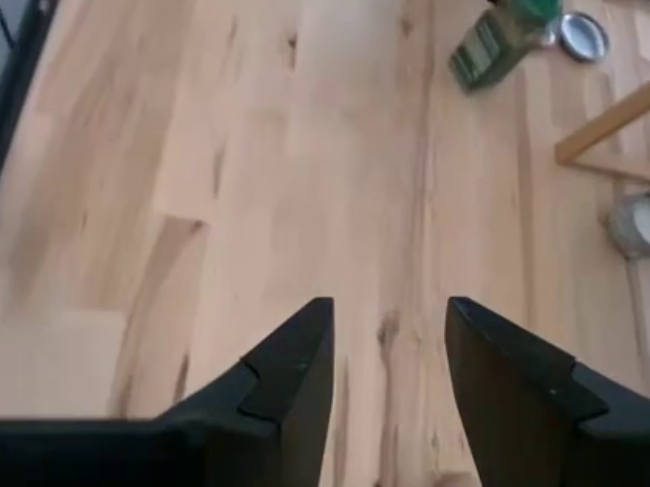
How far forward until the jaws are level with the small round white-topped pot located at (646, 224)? 13.1 inches
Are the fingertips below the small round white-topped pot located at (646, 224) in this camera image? Yes
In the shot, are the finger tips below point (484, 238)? Yes
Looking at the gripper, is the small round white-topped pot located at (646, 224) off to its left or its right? Right
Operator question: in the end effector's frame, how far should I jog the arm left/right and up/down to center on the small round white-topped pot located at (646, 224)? Right: 10.3 inches, then down: 3.7 inches
